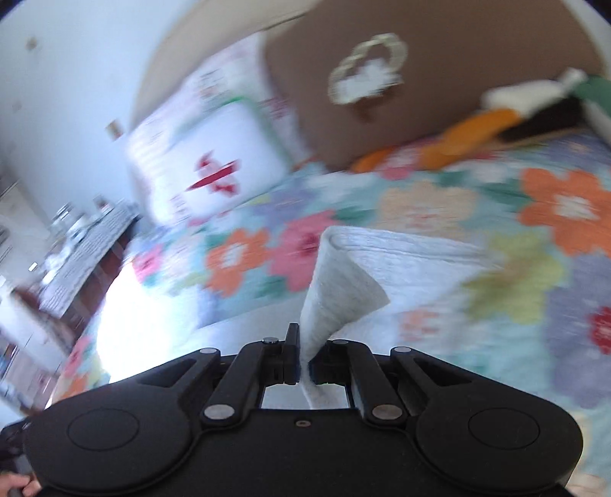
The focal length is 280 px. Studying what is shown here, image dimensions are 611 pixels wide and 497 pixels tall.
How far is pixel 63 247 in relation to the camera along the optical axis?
1.057 meters

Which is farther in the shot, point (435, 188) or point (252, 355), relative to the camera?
point (435, 188)

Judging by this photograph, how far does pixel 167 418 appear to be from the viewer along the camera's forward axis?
5.1cm

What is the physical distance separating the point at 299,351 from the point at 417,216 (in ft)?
1.057

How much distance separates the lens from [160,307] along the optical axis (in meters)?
0.558

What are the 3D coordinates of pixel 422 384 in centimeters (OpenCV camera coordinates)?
(3.1, 3.1, 6.6)

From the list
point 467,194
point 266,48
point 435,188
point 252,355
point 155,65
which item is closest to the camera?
point 252,355

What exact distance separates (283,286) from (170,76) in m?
0.730

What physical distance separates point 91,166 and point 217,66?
1139 mm

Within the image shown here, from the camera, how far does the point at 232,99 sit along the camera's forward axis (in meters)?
0.554

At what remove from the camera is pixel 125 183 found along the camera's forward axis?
117.6cm

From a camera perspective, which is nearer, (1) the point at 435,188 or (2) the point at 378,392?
(2) the point at 378,392

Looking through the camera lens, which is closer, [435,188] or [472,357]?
[472,357]

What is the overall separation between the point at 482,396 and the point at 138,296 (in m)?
0.769

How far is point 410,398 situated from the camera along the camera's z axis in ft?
0.225

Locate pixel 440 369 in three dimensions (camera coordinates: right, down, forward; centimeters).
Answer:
(4.1, 3.1, 7.6)

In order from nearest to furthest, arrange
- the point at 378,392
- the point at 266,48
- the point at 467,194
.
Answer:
the point at 378,392 → the point at 467,194 → the point at 266,48

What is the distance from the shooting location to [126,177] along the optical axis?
3.753 feet

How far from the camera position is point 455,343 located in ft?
0.740

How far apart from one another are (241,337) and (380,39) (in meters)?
0.503

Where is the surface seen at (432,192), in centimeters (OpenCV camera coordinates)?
(18.5, -10.5, 37.4)

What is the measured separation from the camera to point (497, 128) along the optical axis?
29.6 cm

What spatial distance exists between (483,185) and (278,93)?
1.582ft
